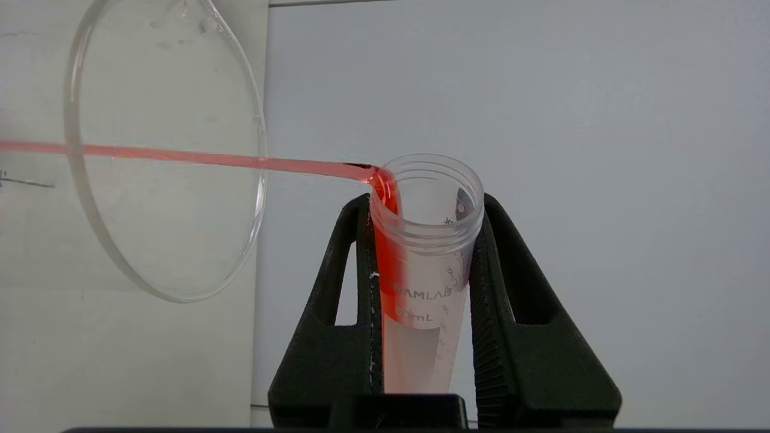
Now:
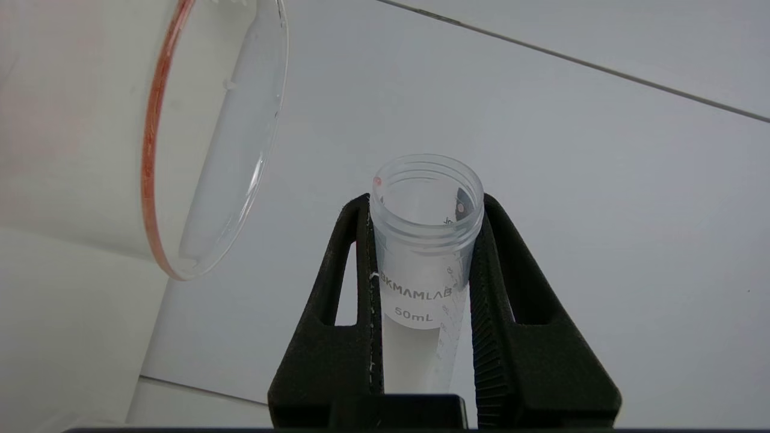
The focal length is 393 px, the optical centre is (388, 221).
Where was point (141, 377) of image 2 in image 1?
[252, 406]
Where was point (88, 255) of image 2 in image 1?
[171, 306]
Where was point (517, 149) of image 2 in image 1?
[557, 101]
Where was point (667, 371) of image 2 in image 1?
out of view
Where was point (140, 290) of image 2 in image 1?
[228, 328]
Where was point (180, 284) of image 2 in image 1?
[264, 316]
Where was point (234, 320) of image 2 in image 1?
hidden
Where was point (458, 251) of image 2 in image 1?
moved
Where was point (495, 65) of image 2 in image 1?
[511, 22]
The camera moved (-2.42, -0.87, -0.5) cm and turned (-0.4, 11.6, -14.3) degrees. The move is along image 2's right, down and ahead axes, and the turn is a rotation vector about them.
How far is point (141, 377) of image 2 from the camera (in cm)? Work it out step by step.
In image 1: (252, 406)
Lens distortion: small
With the camera's turn undone = (252, 406) rotated by (0.4, -11.6, 14.3) degrees = (108, 369)
Parallax in x = 108 − 141 = -33 px
Pixels from centre = 108 − 388 = -280 px
Depth = (focal length × move right − pixels from centre × move ahead) ÷ parallax = (393 × (-2.42) − (-280) × (-0.5)) ÷ (-33) = (-951.06 − 140) ÷ (-33) = -1091.06 ÷ (-33) = 33.1 cm
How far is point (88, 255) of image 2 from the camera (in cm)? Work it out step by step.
In image 1: (171, 306)
Lens distortion: small
With the camera's turn undone = (171, 306) rotated by (0.4, -11.6, 14.3) degrees = (36, 240)
Parallax in x = 36 − 88 = -52 px
Pixels from centre = 36 − 388 = -352 px
Depth = (focal length × move right − pixels from centre × move ahead) ÷ parallax = (393 × (-2.42) − (-352) × (-0.5)) ÷ (-52) = (-951.06 − 176) ÷ (-52) = -1127.06 ÷ (-52) = 21.7 cm
